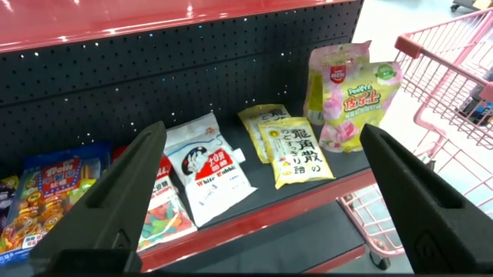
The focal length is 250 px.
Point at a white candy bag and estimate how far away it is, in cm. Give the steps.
Location: (197, 149)
Endpoints: (179, 125), (227, 209)
Size in pixels = √((227 - 179)² + (209 - 125)²) = 97 px
True size ≈ 21.5 cm
Depth = focal length × true size / size in pixels = 250 × 21.5 / 97 = 55.4 cm
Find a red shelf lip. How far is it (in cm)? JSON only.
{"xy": [214, 235], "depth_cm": 48.4}
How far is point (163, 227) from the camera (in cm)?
46.1
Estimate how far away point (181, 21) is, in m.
0.194
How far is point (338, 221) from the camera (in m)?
0.895
